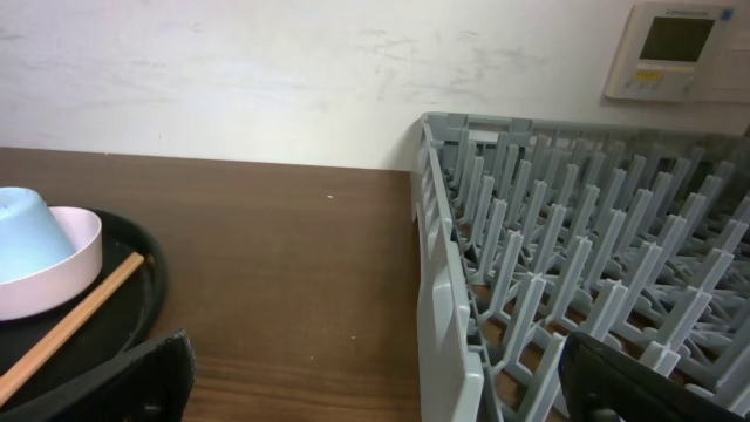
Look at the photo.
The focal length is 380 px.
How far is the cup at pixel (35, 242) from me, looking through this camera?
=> 30.0 centimetres
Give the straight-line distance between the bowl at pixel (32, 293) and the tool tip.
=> 33.3 centimetres
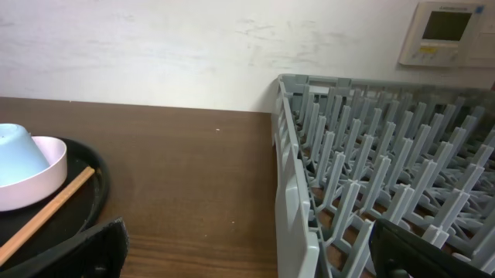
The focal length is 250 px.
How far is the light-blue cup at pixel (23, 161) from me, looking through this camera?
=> 30.0 centimetres
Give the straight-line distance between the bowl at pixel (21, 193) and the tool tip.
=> 33.3 centimetres
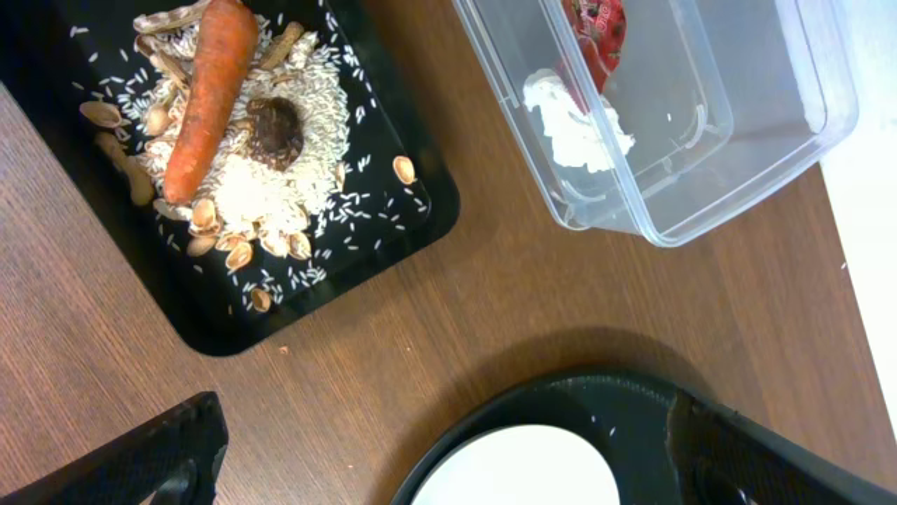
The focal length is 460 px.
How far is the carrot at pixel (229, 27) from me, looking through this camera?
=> 25.7 centimetres
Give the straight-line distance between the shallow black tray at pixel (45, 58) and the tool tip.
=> 31.9 centimetres
